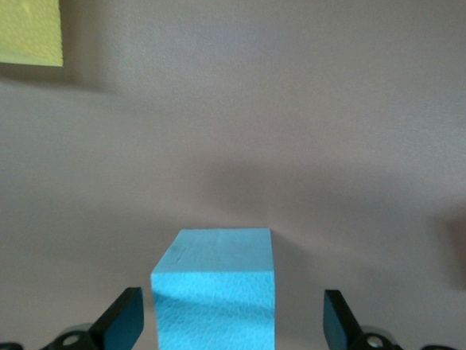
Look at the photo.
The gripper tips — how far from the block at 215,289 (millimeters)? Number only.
23
